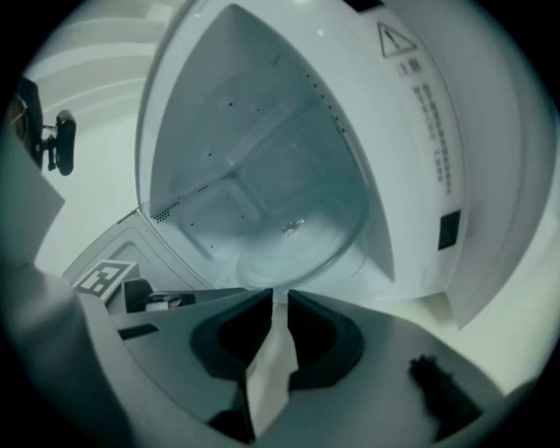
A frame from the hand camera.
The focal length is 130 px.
<question>Give me the depth of the plate at pixel column 289, row 245. (in centimetres)</question>
<answer>22.2 centimetres</answer>
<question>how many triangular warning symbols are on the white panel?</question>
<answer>there's one warning triangle on it.</answer>
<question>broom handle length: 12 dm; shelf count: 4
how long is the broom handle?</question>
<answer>the broom handle is 12 dm long.</answer>
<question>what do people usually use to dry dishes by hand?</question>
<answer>a tea towel</answer>
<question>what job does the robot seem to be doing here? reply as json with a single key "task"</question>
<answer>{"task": "reaching into an open microwave with the gripper"}</answer>
<question>the depth at pixel column 234, row 241? (in centimetres)</question>
<answer>31.5 centimetres</answer>
<question>From where this photo was taken, how far away is pixel column 259, row 114? (in centimetres)</question>
<answer>18.3 centimetres</answer>
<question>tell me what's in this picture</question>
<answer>a fisheye view from a gripper facing the inside of an open white microwave-like appliance, with a clear round plate inside and a black-and-white marker off to the left.</answer>
